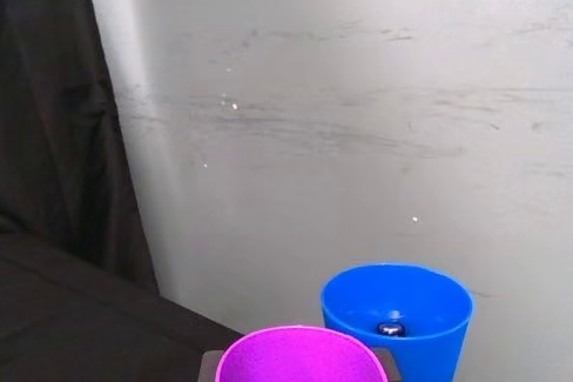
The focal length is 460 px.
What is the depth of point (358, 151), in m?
0.663
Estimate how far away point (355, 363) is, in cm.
15.7
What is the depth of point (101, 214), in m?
0.884
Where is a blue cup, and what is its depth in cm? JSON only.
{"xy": [364, 297], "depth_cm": 22.7}
